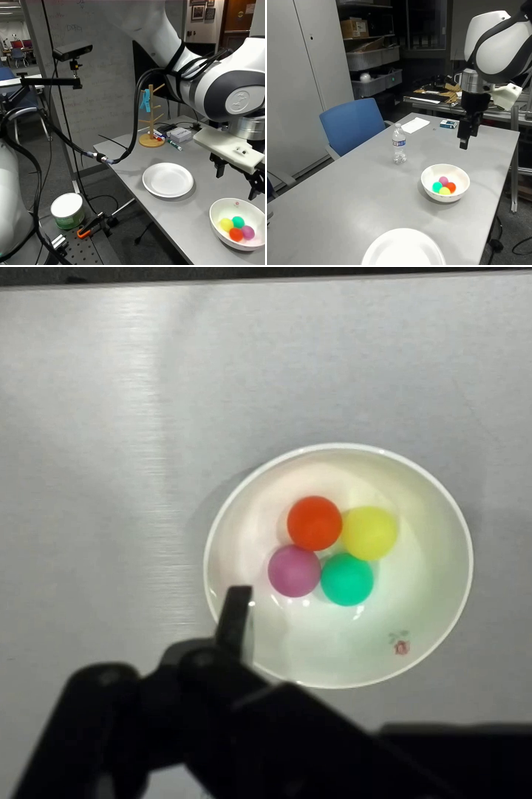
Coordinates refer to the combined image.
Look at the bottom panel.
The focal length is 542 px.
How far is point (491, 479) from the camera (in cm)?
41.0
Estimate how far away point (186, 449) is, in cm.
40.0
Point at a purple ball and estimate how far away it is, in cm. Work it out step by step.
Location: (295, 571)
Endpoints: (269, 562), (318, 582)
Size in the image = √((318 - 269)² + (582 - 562)²) = 53 px
Actual size ≈ 3.9 cm
Depth = focal length · actual size / size in the image = 542 · 3.9 / 53 = 39.9 cm
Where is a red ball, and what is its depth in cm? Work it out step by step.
Location: (315, 523)
Endpoints: (286, 523), (342, 523)
Size in the image = 342 - 286 = 56 px
Actual size ≈ 3.9 cm
Depth = focal length · actual size / size in the image = 542 · 3.9 / 56 = 37.7 cm
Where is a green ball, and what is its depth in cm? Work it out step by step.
Location: (346, 579)
Endpoints: (322, 570), (371, 591)
Size in the image = √((371 - 322)² + (591 - 570)²) = 53 px
Actual size ≈ 3.8 cm
Depth = focal length · actual size / size in the image = 542 · 3.8 / 53 = 38.9 cm
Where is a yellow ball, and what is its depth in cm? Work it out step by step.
Location: (371, 533)
Endpoints: (342, 530), (397, 537)
Size in the image = √((397 - 342)² + (537 - 530)²) = 55 px
Actual size ≈ 3.9 cm
Depth = focal length · actual size / size in the image = 542 · 3.9 / 55 = 38.4 cm
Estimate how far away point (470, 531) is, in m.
0.425
